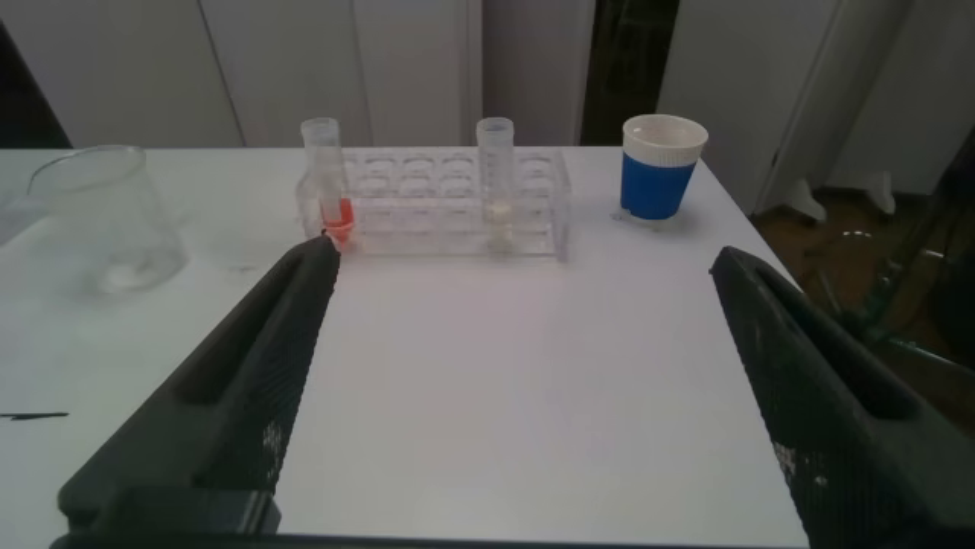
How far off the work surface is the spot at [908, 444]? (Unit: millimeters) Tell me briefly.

It's 214 millimeters up.

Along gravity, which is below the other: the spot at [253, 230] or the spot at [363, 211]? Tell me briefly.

It's the spot at [253, 230].

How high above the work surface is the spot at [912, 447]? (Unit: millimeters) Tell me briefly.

Its height is 214 millimeters.

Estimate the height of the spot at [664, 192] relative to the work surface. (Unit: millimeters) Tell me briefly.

It's 40 millimeters up.

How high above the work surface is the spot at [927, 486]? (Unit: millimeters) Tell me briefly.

Its height is 215 millimeters.

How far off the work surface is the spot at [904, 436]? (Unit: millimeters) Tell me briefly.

It's 214 millimeters up.

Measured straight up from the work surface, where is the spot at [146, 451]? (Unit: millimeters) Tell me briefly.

Its height is 217 millimeters.

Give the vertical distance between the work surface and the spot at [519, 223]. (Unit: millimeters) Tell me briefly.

Its height is 35 millimeters.

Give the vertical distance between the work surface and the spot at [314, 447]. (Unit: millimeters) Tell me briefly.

Its height is 0 millimeters.

